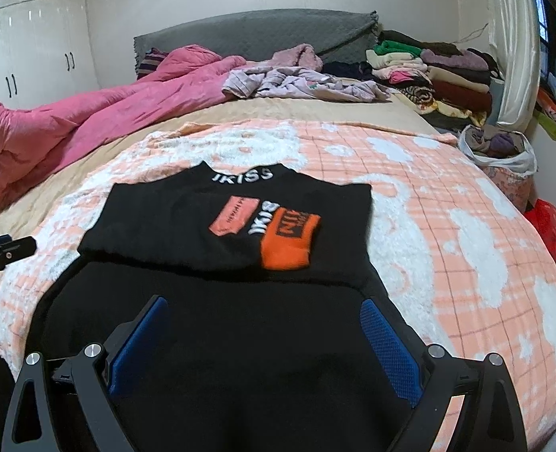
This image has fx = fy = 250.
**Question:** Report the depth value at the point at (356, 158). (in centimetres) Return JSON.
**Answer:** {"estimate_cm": 45.1}

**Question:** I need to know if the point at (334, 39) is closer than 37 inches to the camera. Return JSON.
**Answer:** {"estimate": false}

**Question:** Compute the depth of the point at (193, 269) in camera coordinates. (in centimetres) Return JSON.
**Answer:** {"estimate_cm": 23.4}

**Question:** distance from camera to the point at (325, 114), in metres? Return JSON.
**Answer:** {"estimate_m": 0.720}

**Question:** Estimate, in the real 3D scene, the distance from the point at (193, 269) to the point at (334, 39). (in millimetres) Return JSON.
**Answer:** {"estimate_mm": 2055}

